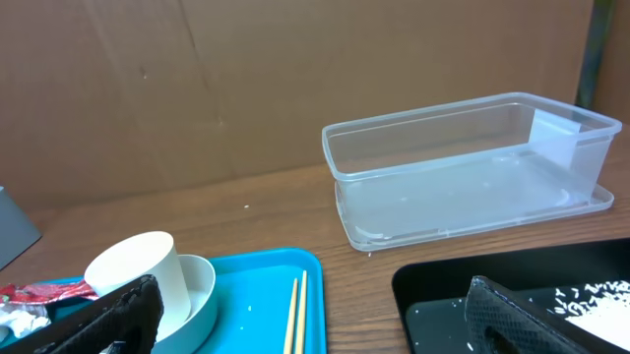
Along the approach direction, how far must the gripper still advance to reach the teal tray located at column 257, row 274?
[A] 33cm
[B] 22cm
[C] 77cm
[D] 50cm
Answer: B
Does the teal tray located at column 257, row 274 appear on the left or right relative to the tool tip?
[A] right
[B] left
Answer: B
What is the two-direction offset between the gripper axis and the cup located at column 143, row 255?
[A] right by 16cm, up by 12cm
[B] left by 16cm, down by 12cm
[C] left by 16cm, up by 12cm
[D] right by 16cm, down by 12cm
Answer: B
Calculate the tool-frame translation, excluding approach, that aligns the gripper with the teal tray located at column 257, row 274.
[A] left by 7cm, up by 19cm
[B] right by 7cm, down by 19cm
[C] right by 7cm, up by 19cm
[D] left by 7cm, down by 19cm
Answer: D
